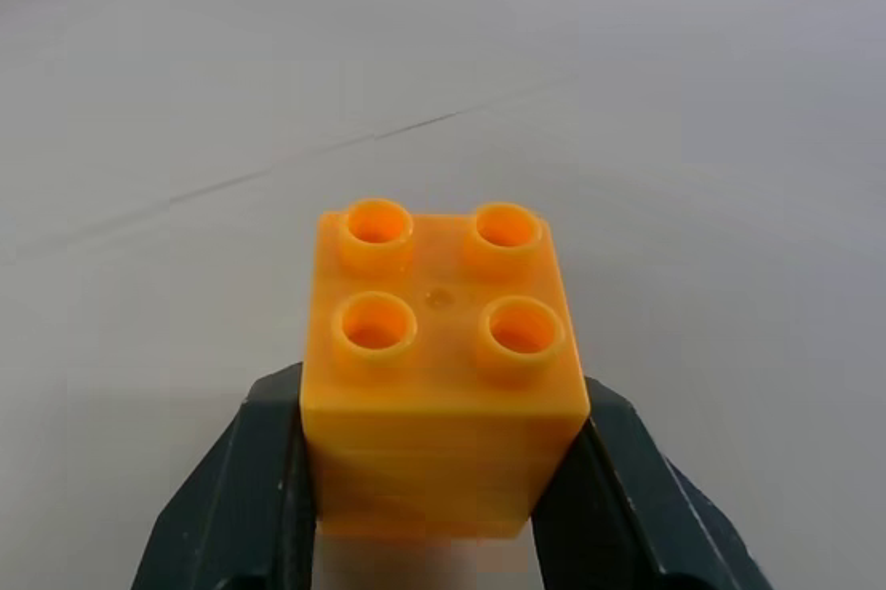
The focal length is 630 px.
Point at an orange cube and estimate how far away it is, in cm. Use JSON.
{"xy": [440, 366], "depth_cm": 7.2}
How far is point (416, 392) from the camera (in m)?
0.070
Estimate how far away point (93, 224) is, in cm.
15.9
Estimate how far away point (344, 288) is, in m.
0.080
